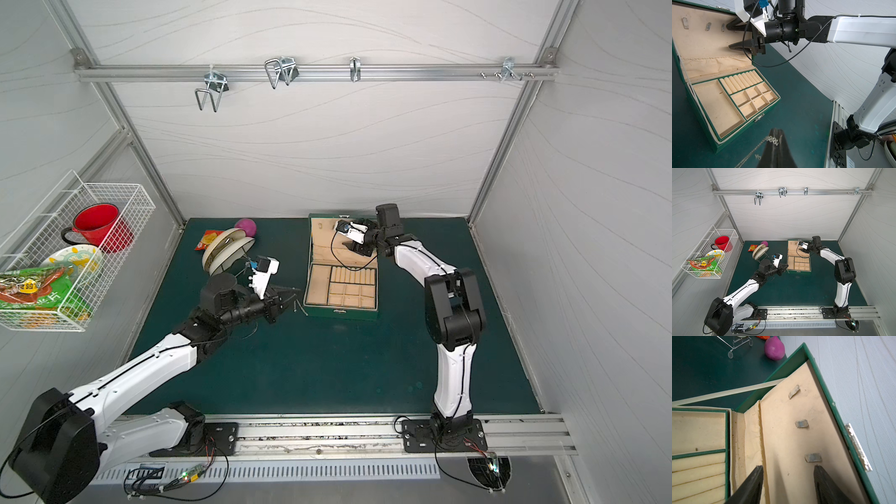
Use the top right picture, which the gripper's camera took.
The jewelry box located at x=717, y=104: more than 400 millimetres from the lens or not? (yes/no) no
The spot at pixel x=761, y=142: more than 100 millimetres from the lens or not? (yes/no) yes
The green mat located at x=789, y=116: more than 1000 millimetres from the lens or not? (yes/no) no
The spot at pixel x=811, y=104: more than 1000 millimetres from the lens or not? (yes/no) no
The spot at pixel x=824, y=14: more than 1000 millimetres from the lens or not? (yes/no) no
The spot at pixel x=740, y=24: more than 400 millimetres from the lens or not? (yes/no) no
